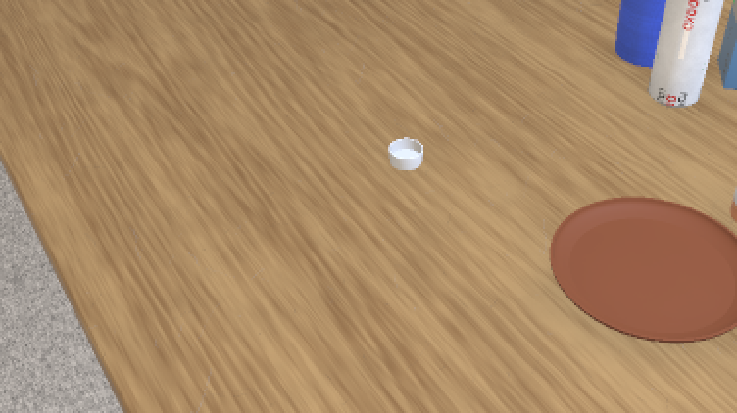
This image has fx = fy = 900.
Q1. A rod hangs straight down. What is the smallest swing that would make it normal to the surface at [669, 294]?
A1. 0 deg.

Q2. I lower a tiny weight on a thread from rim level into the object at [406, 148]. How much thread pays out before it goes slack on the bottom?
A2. 1 centimeter.

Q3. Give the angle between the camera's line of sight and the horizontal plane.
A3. 40 deg.

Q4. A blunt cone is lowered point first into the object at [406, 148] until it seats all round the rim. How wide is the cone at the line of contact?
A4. 3 centimeters.

